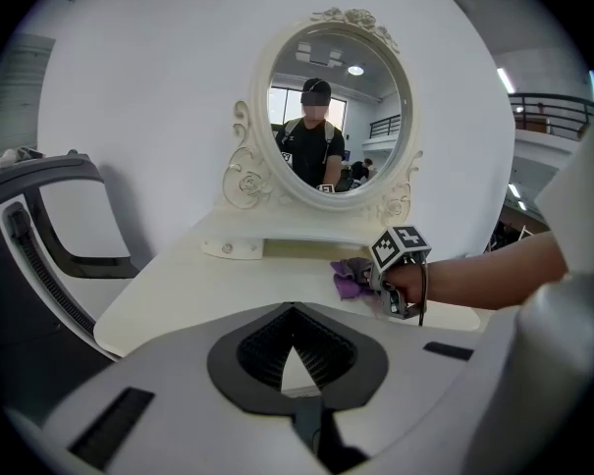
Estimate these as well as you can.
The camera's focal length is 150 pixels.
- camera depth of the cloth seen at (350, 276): 37.0 cm
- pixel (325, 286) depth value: 36.0 cm
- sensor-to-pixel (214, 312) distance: 24.1 cm
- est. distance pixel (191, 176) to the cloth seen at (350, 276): 56.7 cm
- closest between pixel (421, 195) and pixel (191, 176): Pixel (191, 176)
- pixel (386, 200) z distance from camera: 47.5 cm
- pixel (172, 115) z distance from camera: 29.2 cm
